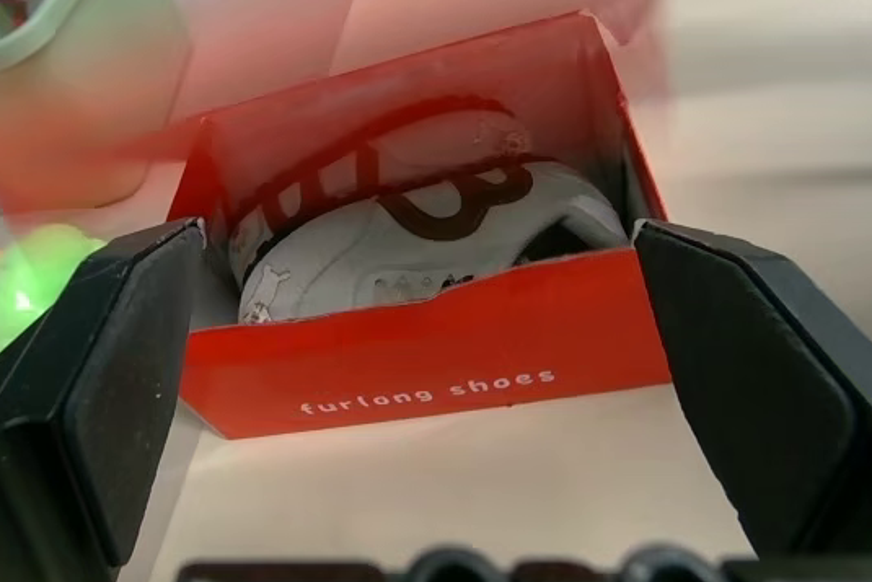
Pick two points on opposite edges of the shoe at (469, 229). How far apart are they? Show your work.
Real span ≈ 15.0 cm
Endpoints: (245, 287), (602, 195)
Span in pixels = √((602 − 245)² + (287 − 195)²) = 369 px
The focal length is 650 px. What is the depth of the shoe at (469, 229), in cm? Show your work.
Depth = focal length × real span ÷ span in pixels = 650 × 15.0 ÷ 369 = 26.4 cm
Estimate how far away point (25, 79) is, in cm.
40.9
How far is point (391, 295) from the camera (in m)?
0.24
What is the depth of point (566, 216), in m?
0.24
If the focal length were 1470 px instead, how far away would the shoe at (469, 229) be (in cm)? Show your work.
Depth = focal length × real span ÷ span in pixels = 1470 × 15.0 ÷ 369 = 59.8 cm
